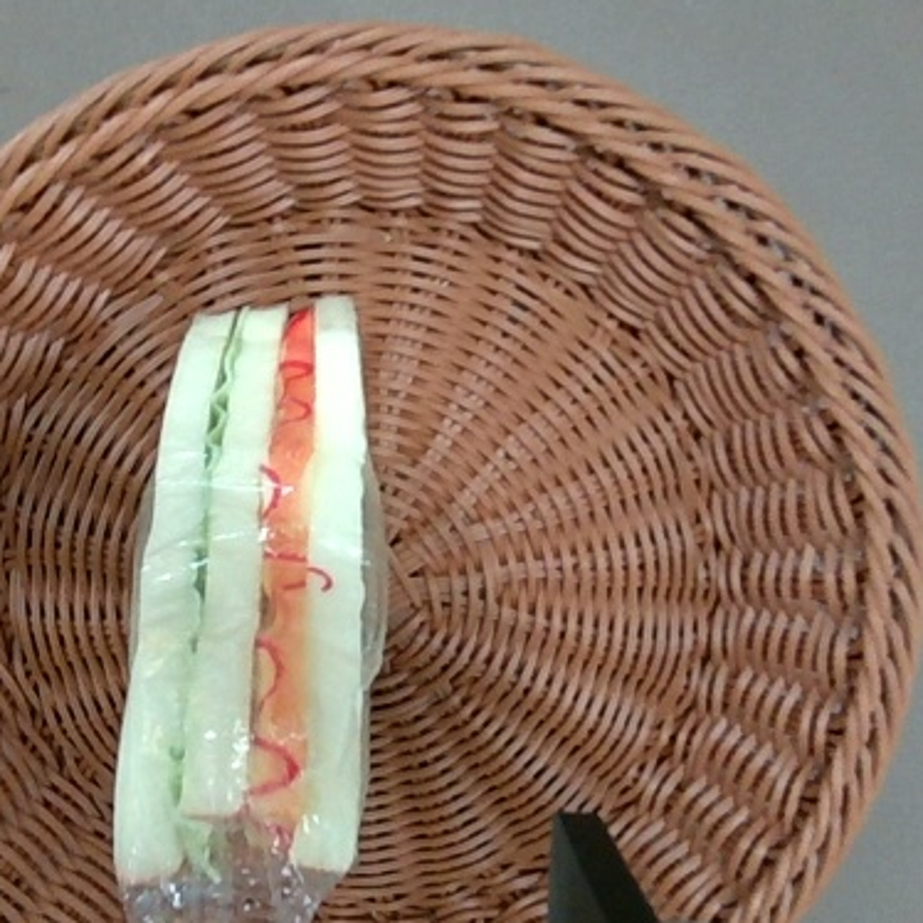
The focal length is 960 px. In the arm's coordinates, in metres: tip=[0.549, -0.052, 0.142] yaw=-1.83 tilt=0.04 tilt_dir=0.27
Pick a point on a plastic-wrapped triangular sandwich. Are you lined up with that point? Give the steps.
Plastic-wrapped triangular sandwich: pixel (248, 610)
Where the gripper would land: (285, 779)
Gap right in the picture ≈ -0.009 m
Gap up in the picture ≈ 0.028 m
Picture right, in the arm's axes = (cos(yaw), sin(yaw)) = (cos(-1.83), sin(-1.83)) = (-0.256, -0.967)
Picture up, in the arm's axes = (-sin(yaw), cos(yaw)) = (0.967, -0.256)
Move = gap right × picture right + gap up × picture up = -0.009 × (-0.256, -0.967) + 0.028 × (0.967, -0.256) = (0.029, 0.002) m
Goal = tip + move = (0.549, -0.052) + (0.029, 0.002) = (0.578, -0.050) m
Distance to move = √(0.029² + 0.002²) = 0.029 m
Lined up (within 0.02 m)? 0.029 ≥ 0.02, so no
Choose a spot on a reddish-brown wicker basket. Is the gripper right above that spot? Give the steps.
Reddish-brown wicker basket: pixel (711, 410)
Where the gripper would land: (285, 779)
Gap right in the picture ≈ 0.116 m
Gap up in the picture ≈ 0.067 m
Picture right, in the arm's axes = (cos(yaw), sin(yaw)) = (cos(-1.83), sin(-1.83)) = (-0.256, -0.967)
Picture up, in the arm's axes = (-sin(yaw), cos(yaw)) = (0.967, -0.256)
Move = gap right × picture right + gap up × picture up = 0.116 × (-0.256, -0.967) + 0.067 × (0.967, -0.256) = (0.035, -0.129) m
Goal = tip + move = (0.549, -0.052) + (0.035, -0.129) = (0.584, -0.181) m
Distance to move = √(0.035² + (-0.129)²) = 0.134 m
Lined up (within 0.02 m)? 0.134 ≥ 0.02, so no
